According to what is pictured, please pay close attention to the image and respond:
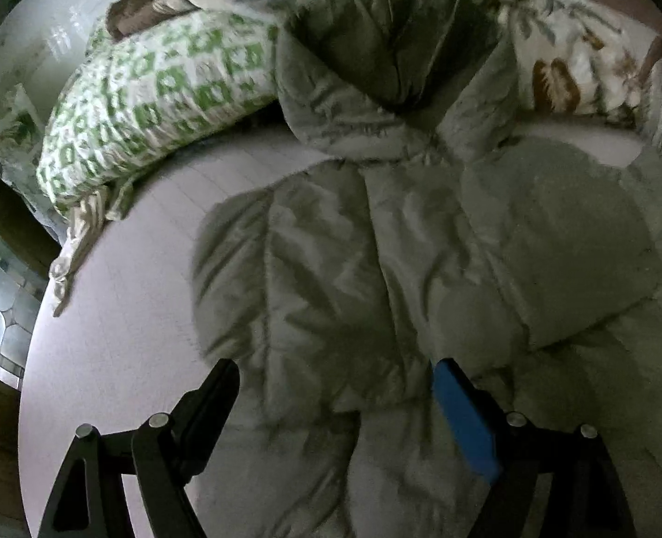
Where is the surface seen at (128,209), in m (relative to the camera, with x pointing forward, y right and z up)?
(0.367, -0.323, 0.100)

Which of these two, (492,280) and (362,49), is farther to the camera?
(362,49)

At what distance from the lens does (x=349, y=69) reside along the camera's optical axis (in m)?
0.265

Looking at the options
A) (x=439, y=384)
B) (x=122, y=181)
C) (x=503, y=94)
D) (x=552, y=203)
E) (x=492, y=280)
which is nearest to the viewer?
(x=439, y=384)

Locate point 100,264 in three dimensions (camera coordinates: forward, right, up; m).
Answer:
(0.312, -0.330, 0.011)

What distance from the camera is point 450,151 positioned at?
26.8 cm

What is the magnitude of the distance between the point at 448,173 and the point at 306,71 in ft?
0.563

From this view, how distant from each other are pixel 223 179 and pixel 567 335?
0.397 metres

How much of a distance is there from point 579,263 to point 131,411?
0.400m

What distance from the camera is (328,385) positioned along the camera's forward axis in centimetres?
14.6

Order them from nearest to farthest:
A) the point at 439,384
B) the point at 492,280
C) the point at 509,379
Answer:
the point at 439,384
the point at 509,379
the point at 492,280

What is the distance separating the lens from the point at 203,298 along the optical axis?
0.561 feet

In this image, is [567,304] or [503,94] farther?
[503,94]

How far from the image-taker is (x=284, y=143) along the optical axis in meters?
0.377

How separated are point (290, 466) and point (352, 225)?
0.150 m

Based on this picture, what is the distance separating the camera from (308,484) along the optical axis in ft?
0.372

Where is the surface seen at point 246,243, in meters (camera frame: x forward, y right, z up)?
(0.181, -0.055, 0.017)

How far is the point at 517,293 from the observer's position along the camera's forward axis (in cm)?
16.0

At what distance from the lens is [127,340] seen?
0.230 meters

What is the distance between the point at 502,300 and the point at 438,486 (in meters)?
0.119

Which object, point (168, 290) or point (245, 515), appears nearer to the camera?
point (245, 515)

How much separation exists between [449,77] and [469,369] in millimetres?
322

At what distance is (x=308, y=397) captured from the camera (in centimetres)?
14.3
